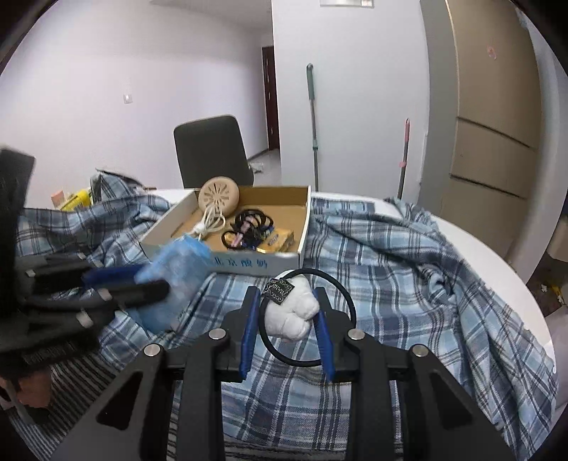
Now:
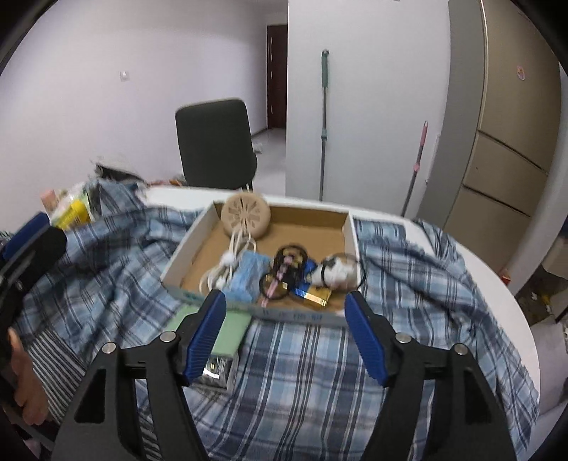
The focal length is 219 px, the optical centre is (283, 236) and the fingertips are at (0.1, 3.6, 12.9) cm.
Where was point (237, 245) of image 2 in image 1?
[208, 218]
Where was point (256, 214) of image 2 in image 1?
[226, 195]
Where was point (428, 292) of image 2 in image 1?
[389, 247]
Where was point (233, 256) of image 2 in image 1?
[203, 227]
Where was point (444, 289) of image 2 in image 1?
[406, 241]
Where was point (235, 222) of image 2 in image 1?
[209, 203]
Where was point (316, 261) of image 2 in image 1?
[272, 220]
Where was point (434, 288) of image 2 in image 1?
[395, 242]
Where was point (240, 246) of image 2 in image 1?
[211, 220]
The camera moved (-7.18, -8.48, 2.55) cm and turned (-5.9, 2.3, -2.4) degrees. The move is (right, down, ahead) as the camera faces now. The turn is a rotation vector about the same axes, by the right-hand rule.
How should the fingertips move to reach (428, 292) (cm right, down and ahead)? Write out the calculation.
Same point in image 1: (389, 247)
Lens distortion: too large to triangulate
Depth: about 24.9 cm
Right of the camera: about 20.4 cm
Down from the camera: about 7.8 cm
From the fingertips = (right, down, depth) - fingertips = (20.4, 7.8, 24.9) - (0.1, 3.6, 12.9) = (20.3, 4.2, 12.0) cm
Would the fingertips close on that exact spot? no
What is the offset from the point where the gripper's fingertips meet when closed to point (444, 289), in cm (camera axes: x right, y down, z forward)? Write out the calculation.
Same point in image 1: (406, 241)
Lens distortion: too large to triangulate
Depth: about 23.3 cm
Right of the camera: about 22.2 cm
Down from the camera: about 7.2 cm
From the fingertips = (right, down, depth) - fingertips = (22.2, 7.2, 23.3) - (0.1, 3.6, 12.9) = (22.1, 3.6, 10.4) cm
Would the fingertips close on that exact spot? no
